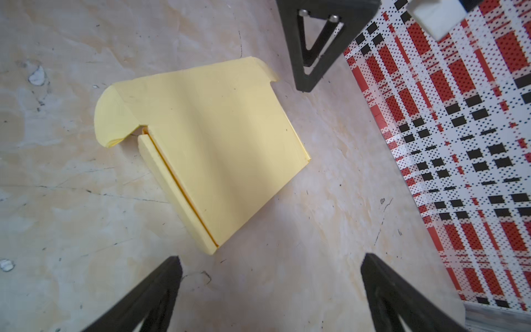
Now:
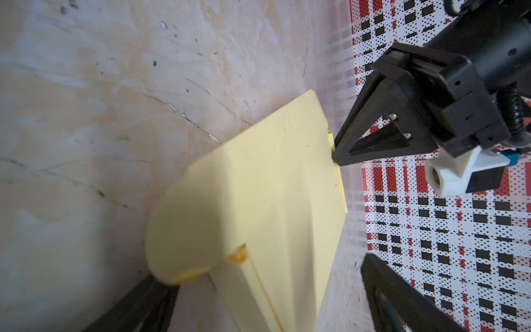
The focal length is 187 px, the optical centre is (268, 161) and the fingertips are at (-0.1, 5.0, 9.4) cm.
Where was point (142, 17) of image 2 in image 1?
[80, 89]
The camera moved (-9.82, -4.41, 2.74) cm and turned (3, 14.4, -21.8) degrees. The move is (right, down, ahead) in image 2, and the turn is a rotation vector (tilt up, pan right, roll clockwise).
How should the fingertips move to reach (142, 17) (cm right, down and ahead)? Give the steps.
Same point in image 1: (80, 89)
Lens distortion: small
With the camera's turn undone = (80, 89) rotated by (-3, -14.4, 21.8) degrees = (22, -16)
Disparity in x = 22 - 142 = -120 px
Pixels from centre = 22 - 268 = -246 px
Depth = (focal length * move right - pixels from centre * move ahead) / disparity = (187 * (-9.82) - (-246) * 2.74) / (-120) = (-1836.34 - (-674.04)) / (-120) = -1162.3 / (-120) = 9.7 cm
Right of the camera ~ -6.7 cm
Down from the camera ~ -7.1 cm
Offset = (right, down, depth) - fingertips = (-6.7, -7.1, 9.7) - (-0.1, 5.0, 9.4) = (-6.6, -12.1, 0.3) cm
Between the fingers? no
